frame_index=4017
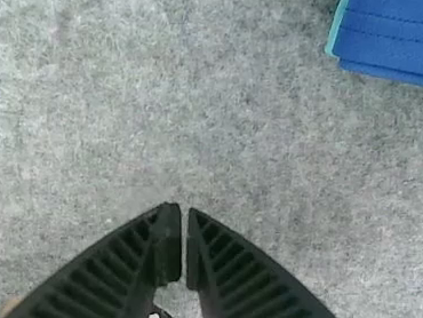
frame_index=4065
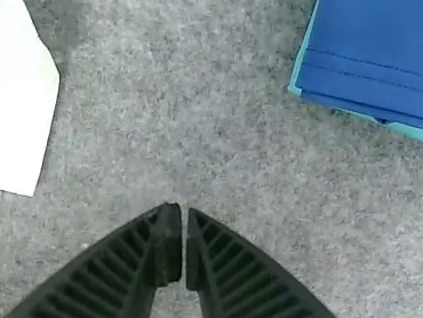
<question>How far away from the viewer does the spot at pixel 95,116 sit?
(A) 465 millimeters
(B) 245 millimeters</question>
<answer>(B) 245 millimeters</answer>
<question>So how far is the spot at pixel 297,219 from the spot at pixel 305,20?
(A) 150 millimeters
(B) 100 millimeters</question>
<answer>(B) 100 millimeters</answer>
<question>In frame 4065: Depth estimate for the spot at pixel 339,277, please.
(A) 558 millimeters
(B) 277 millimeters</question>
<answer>(B) 277 millimeters</answer>
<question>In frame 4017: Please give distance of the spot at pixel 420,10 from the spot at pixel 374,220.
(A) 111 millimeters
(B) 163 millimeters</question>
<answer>(A) 111 millimeters</answer>
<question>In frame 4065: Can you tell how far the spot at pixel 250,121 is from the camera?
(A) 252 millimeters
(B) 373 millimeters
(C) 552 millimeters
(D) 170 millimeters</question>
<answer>(A) 252 millimeters</answer>
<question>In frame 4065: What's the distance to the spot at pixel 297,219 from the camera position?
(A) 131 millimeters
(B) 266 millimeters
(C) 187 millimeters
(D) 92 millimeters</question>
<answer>(B) 266 millimeters</answer>
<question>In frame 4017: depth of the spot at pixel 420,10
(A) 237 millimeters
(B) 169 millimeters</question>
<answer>(B) 169 millimeters</answer>
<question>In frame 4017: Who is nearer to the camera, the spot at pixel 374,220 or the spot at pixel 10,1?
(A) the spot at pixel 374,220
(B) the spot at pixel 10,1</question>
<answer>(B) the spot at pixel 10,1</answer>
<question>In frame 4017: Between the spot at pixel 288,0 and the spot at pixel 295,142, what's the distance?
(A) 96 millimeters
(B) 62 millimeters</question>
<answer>(B) 62 millimeters</answer>
